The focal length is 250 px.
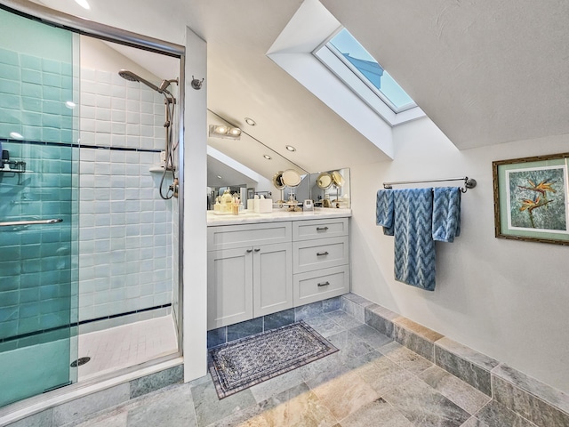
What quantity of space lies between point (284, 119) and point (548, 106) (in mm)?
1606

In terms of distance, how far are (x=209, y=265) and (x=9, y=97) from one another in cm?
160

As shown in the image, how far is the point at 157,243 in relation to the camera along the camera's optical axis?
7.29ft

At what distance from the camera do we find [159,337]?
1867 mm

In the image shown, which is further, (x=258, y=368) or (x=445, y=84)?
(x=258, y=368)

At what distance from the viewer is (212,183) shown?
2422 millimetres

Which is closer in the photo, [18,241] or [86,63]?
[18,241]

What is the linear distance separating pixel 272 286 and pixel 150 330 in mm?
1042

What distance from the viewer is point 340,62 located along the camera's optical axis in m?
1.83

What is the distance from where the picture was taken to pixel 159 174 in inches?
87.0

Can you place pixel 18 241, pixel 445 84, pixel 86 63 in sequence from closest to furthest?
pixel 445 84, pixel 18 241, pixel 86 63

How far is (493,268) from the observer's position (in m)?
1.48

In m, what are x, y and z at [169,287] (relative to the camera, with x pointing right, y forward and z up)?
(-1.07, 2.27, -0.69)

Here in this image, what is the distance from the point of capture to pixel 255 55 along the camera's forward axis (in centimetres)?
159

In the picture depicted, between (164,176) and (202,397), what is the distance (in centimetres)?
164

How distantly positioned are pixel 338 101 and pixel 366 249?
132cm

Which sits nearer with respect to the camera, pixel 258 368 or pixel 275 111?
pixel 258 368

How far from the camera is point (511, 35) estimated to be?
38.1 inches

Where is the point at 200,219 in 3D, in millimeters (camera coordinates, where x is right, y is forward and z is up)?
(-514, 1500, -35)

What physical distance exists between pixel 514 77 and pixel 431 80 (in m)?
0.33

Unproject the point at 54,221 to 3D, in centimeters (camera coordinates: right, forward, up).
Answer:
(-147, 156, -5)

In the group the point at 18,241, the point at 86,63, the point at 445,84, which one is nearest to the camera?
the point at 445,84

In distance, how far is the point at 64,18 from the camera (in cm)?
126
